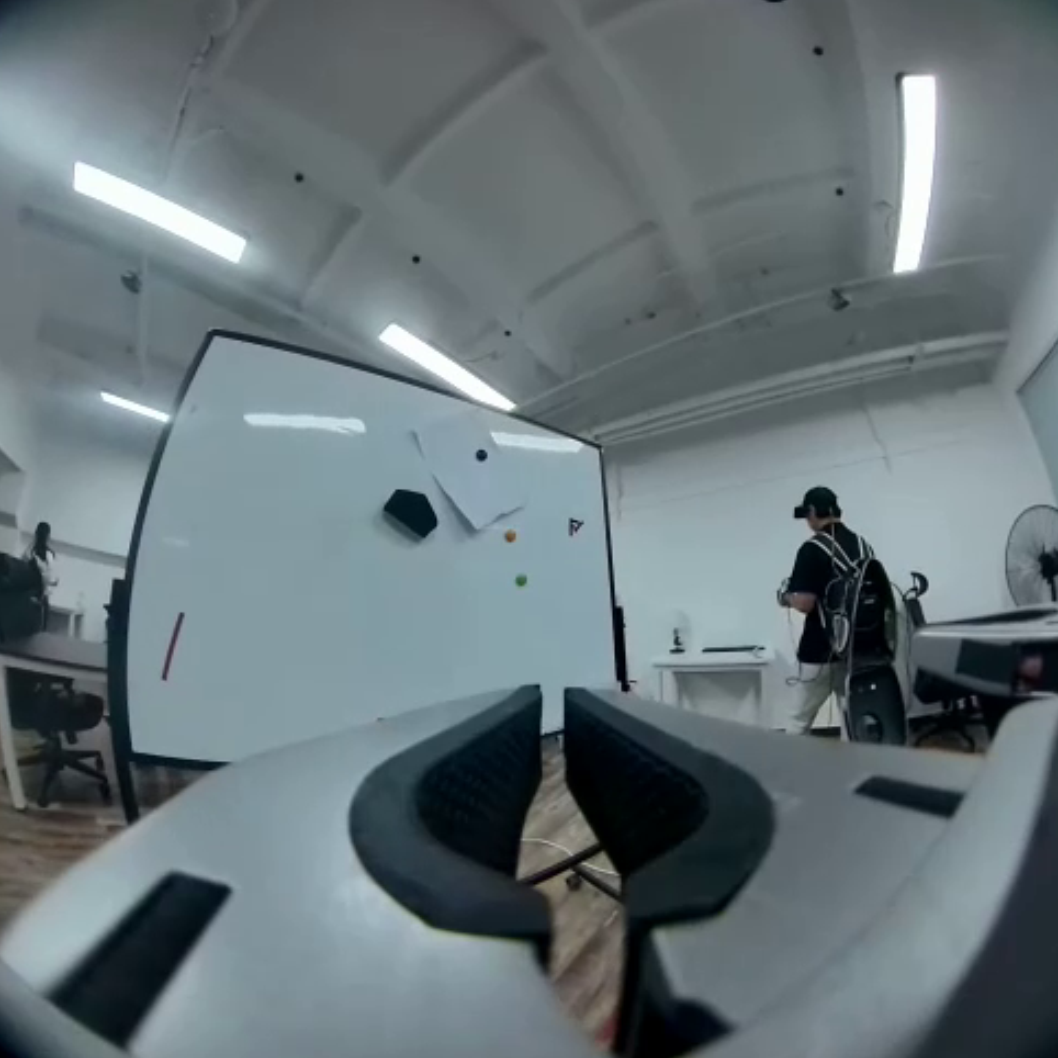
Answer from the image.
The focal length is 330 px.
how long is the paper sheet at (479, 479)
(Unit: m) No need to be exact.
0.29m
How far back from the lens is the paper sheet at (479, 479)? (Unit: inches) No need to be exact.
34in
